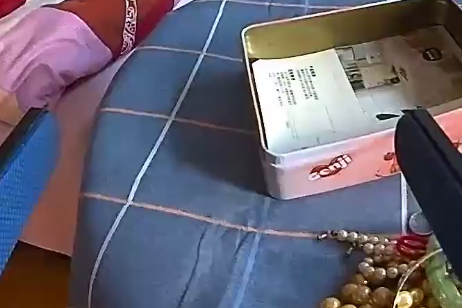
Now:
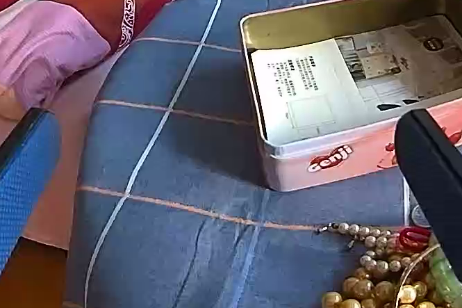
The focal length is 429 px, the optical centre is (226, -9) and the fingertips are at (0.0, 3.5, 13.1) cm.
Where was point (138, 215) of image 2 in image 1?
[141, 222]
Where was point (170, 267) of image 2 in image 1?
[172, 273]
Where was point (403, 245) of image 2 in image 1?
[401, 252]
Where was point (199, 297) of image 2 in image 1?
[201, 302]
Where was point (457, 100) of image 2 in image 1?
[455, 110]
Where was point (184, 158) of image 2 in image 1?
[186, 166]
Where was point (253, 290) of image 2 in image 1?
[253, 295]
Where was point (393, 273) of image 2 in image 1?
[390, 279]
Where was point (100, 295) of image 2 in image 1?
[103, 300]
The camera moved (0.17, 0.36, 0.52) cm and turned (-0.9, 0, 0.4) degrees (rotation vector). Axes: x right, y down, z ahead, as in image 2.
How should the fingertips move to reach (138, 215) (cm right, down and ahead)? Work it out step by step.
Same point in image 1: (141, 222)
Lens distortion: too large to triangulate
Depth by eye ≈ 23.9 cm
Right of the camera ≈ -5.5 cm
Down from the camera ≈ 14.1 cm
From the fingertips = (right, down, depth) - fingertips = (-5.5, 14.1, 23.9) - (0.0, 3.5, 13.1) = (-5.5, 10.6, 10.8) cm
Is that point where the fingertips would close? no
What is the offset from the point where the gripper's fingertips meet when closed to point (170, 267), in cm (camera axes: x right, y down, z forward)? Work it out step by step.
Same point in image 1: (172, 273)
Lens distortion: too large to triangulate
Depth by eye ≈ 20.5 cm
Right of the camera ≈ -3.2 cm
Down from the camera ≈ 15.6 cm
From the fingertips = (right, down, depth) - fingertips = (-3.2, 15.6, 20.5) - (0.0, 3.5, 13.1) = (-3.2, 12.1, 7.4) cm
Is that point where the fingertips would close? no
